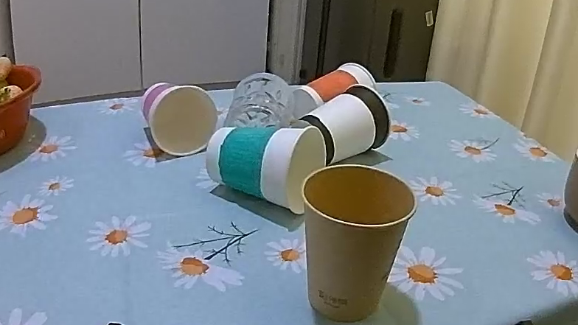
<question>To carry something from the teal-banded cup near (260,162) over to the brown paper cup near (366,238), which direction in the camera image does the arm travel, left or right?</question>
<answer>Right</answer>
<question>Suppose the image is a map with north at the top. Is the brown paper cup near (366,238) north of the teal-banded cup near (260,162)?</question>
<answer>No</answer>
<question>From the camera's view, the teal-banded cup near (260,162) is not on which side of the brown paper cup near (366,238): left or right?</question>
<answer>Right</answer>
